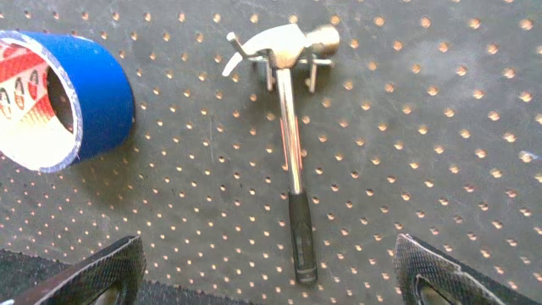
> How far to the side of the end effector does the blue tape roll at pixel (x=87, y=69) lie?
Probably 12.8 cm left.
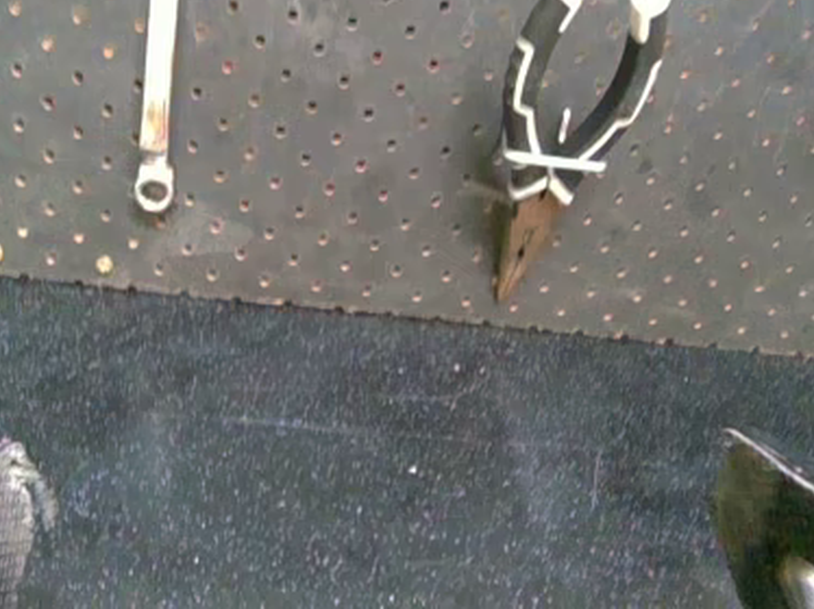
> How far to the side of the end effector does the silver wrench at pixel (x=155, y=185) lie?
Probably 11.4 cm left.
